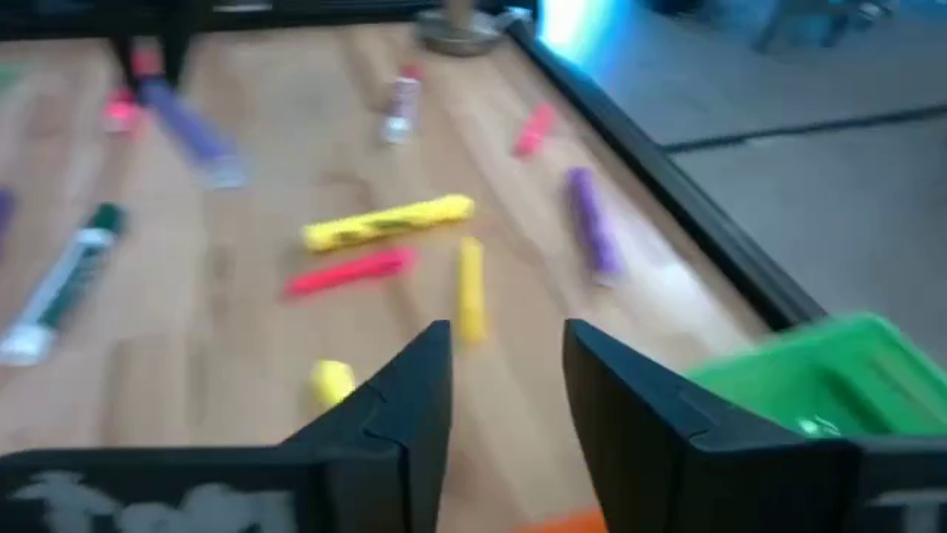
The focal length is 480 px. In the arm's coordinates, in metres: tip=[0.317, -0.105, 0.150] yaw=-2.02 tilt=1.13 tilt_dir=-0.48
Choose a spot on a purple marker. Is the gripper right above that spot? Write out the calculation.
Purple marker: pixel (594, 224)
Spot straight below the gripper: below the picture
Error right in the picture ≈ 0.093 m
Error up in the picture ≈ 0.211 m
Picture right, in the arm's axes = (cos(yaw), sin(yaw)) = (cos(-2.02), sin(-2.02)) = (-0.434, -0.901)
Picture up, in the arm's axes = (-sin(yaw), cos(yaw)) = (0.901, -0.434)
Move = error right · picture right + error up · picture up = 0.093 · (-0.434, -0.901) + 0.211 · (0.901, -0.434) = (0.150, -0.175) m
Goal = tip + move = (0.317, -0.105) + (0.150, -0.175) = (0.467, -0.280) m
Distance to move = √(0.150² + (-0.175)²) = 0.230 m
Lined up (within 0.02 m)? 0.230 ≥ 0.02, so no
